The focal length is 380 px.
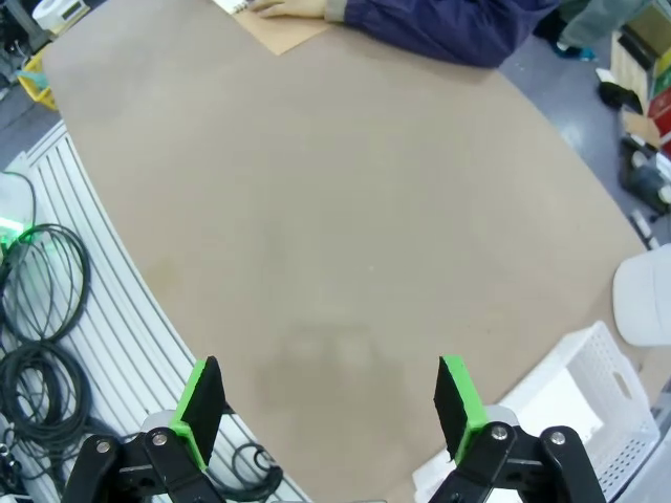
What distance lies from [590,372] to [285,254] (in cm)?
43.0

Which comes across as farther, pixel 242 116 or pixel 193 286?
pixel 242 116

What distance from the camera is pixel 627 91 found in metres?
1.433

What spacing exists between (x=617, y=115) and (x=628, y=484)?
71.03 inches

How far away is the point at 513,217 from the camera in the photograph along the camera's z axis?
462 millimetres

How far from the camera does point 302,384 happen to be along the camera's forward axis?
417 millimetres

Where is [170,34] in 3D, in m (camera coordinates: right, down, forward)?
(-0.278, -0.381, 0.518)

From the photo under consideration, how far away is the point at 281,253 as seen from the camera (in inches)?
17.60

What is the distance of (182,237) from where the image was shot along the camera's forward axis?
0.449 m

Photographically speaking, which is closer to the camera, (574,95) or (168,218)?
(168,218)

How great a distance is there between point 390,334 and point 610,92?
76.13 inches

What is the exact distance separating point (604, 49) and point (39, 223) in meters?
2.660

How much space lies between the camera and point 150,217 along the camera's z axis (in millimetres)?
454

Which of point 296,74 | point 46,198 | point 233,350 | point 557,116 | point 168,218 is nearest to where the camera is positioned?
point 233,350

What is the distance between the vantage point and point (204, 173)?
1.530 ft

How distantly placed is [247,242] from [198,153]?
14.5cm

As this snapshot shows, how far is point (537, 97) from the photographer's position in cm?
149.3

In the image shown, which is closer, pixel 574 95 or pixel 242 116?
pixel 242 116

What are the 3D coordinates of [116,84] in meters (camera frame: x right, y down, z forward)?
(-0.354, -0.285, 0.498)

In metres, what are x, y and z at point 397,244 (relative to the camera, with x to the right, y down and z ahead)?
(0.073, -0.020, 0.451)

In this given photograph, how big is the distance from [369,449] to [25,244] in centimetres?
71.1

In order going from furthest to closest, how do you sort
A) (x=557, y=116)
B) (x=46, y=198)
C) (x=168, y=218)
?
(x=557, y=116) > (x=46, y=198) > (x=168, y=218)

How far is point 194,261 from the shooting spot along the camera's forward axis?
17.44 inches
